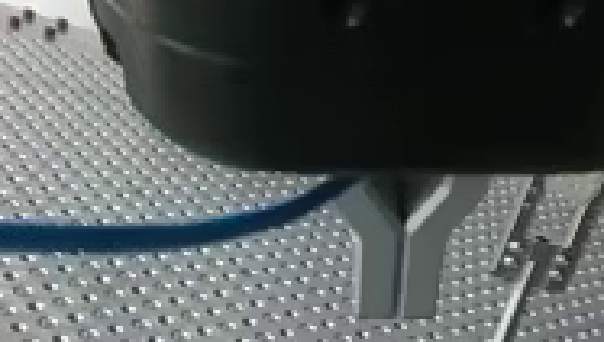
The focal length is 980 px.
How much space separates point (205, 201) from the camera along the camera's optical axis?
24.58 inches

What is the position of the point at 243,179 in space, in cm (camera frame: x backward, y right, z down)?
(-66.8, -3.9, 0.6)

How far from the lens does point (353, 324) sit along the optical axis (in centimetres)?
53.1

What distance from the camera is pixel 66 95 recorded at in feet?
2.386

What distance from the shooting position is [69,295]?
491mm

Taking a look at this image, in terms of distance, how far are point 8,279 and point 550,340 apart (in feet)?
1.008

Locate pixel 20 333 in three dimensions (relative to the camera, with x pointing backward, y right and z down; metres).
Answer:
(-0.451, -0.129, 0.075)

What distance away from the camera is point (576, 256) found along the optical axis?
0.388 meters

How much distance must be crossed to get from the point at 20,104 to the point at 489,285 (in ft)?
1.125

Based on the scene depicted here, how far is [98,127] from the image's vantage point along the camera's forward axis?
0.689 m

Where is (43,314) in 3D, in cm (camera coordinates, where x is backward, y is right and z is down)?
(-47.0, -12.4, 6.9)

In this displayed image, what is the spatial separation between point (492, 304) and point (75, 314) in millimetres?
255

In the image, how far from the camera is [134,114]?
0.726m

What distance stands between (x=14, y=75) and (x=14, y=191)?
0.183 meters

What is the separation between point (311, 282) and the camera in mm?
562

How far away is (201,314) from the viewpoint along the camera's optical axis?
503 mm
